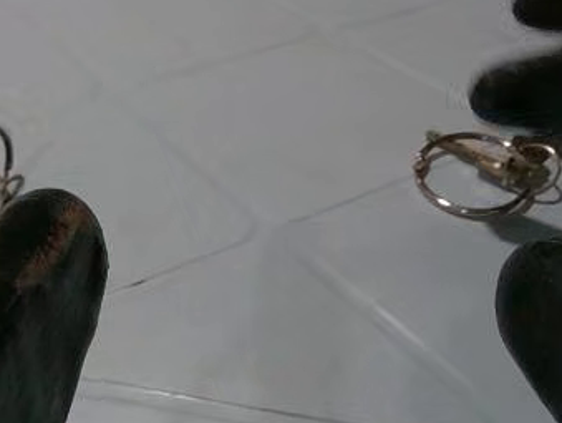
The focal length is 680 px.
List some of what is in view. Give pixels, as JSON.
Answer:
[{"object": "key ring", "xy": [484, 170]}]

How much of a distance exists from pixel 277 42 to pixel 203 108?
0.065 metres

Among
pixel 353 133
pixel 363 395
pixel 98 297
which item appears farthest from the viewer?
pixel 353 133

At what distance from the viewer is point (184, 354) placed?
18.9 centimetres

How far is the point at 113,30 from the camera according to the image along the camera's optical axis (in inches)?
13.09

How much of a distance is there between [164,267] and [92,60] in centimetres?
14.1

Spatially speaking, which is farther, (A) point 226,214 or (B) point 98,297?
(A) point 226,214

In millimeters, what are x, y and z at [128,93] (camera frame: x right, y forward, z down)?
(-66, 289, -51)

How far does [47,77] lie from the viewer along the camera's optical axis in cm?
29.9

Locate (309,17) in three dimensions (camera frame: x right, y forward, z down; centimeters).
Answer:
(1.4, 34.4, -10.0)

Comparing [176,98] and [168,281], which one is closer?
[168,281]

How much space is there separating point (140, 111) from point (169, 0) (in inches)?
4.23

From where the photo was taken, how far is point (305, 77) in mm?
300

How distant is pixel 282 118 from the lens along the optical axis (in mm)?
275

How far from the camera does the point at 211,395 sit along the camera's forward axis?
18.0 centimetres

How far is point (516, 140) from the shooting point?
0.259 metres

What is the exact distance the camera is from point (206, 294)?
20.6 cm

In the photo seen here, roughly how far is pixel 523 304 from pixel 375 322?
9.9 centimetres
